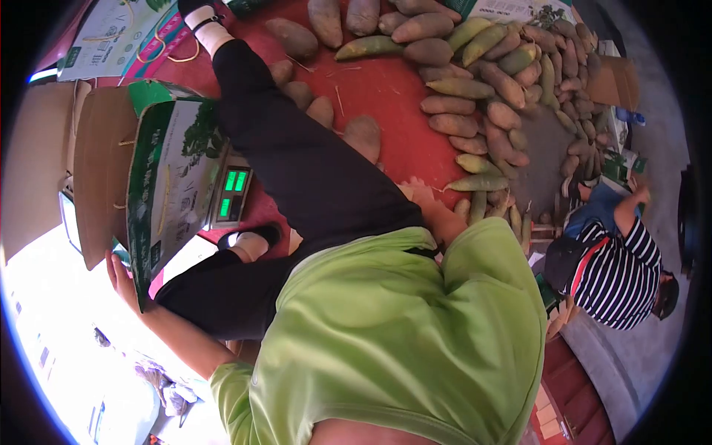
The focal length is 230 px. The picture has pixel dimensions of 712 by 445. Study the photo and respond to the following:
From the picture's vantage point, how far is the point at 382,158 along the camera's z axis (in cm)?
63.2

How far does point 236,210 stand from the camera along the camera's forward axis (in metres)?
0.617

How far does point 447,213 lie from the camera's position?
1.363ft

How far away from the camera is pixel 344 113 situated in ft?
1.861

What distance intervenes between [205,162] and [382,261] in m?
0.391

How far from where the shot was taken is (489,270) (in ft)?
0.678

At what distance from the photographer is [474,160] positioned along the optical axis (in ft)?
1.951

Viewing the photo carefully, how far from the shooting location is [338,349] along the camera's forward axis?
189 millimetres

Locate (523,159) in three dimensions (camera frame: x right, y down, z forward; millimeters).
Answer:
(604, -215, 598)

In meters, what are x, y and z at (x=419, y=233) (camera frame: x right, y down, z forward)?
(0.109, 0.019, 0.345)

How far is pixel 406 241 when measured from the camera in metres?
0.336

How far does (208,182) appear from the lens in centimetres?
45.8

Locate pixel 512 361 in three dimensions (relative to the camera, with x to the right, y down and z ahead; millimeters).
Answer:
(123, 106, 113)
